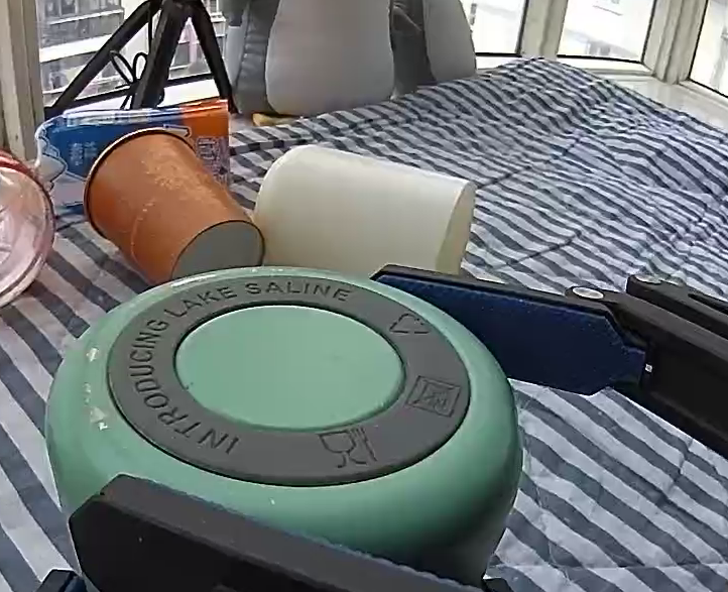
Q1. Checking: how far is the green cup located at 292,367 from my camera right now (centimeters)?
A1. around 9.2 centimeters

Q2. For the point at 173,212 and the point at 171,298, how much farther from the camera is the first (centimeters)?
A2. around 17.4 centimeters

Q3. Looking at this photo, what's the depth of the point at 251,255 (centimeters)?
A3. around 30.3 centimeters

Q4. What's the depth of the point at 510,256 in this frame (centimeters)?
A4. around 39.7 centimeters

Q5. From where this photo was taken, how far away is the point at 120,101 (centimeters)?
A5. around 56.7 centimeters

